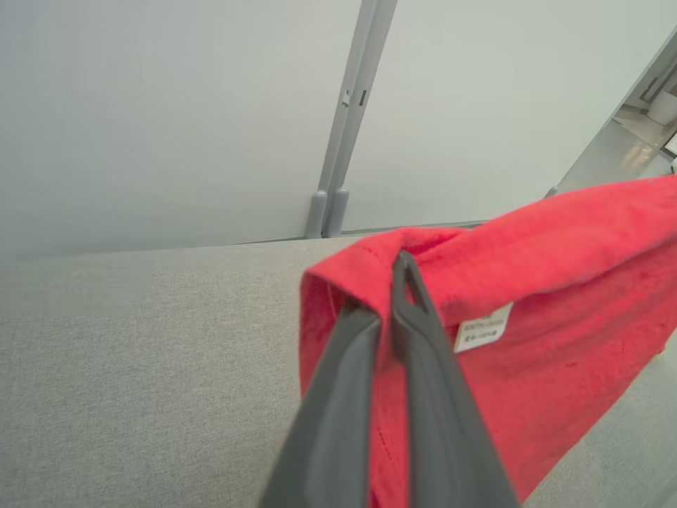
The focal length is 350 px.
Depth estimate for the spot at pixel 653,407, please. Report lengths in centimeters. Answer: 46.0
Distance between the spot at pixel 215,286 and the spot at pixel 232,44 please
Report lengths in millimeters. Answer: 347
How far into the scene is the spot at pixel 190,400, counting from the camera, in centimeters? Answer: 34.9
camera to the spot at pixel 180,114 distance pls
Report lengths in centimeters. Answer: 54.3
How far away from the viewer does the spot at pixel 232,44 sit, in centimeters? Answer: 50.5
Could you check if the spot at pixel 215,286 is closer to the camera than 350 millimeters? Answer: no
